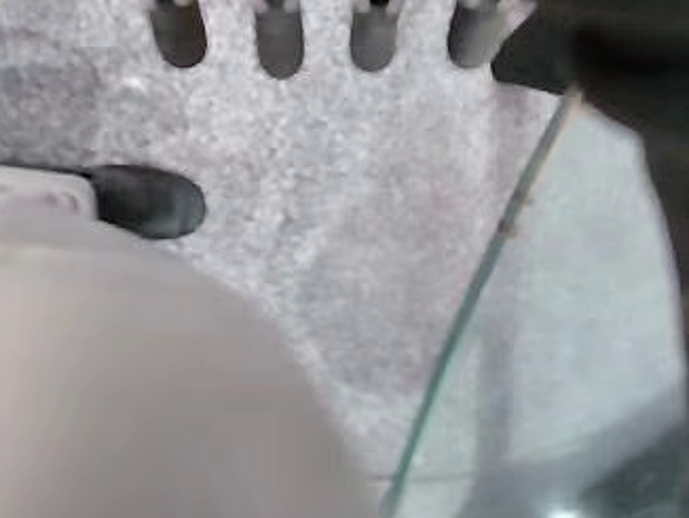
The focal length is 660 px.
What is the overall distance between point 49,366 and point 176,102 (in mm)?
523

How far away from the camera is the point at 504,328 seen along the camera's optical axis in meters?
0.78

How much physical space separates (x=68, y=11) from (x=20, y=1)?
4.3 cm

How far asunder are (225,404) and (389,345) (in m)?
0.57

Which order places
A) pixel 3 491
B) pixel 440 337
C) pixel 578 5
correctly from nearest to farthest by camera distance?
1. pixel 578 5
2. pixel 3 491
3. pixel 440 337

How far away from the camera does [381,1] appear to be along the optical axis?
0.557ft

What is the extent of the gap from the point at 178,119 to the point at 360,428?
382 millimetres

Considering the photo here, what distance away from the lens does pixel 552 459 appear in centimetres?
81.6

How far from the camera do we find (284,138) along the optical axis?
675 mm

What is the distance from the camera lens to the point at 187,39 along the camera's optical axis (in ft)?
0.60

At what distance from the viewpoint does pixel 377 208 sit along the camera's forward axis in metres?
0.71

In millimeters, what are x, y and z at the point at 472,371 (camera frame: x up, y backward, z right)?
(-127, -771, 145)

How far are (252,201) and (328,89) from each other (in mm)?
141

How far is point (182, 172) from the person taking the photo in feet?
2.14

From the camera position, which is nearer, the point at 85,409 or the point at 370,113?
the point at 85,409

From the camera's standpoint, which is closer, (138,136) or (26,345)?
(26,345)

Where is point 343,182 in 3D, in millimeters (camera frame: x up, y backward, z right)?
(81, -699, -2)

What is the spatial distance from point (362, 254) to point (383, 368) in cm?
12.9

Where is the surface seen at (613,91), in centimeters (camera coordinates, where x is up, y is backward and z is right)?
(1.8, -7.0, 2.8)

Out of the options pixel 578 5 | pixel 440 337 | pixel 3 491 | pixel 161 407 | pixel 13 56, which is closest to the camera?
pixel 578 5

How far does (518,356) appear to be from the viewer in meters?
0.79

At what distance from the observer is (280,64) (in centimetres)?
19.2

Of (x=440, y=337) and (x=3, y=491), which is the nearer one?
(x=3, y=491)
